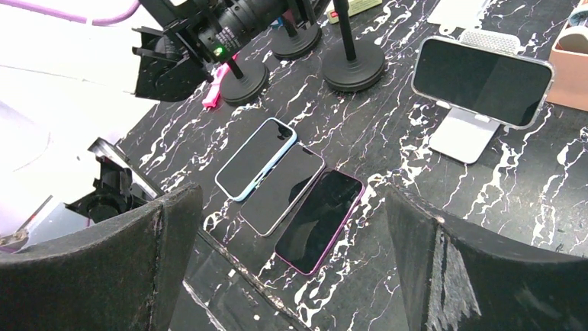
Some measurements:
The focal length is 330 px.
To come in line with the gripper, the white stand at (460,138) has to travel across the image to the left.
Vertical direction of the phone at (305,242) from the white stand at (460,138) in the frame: down
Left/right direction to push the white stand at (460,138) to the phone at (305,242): left.
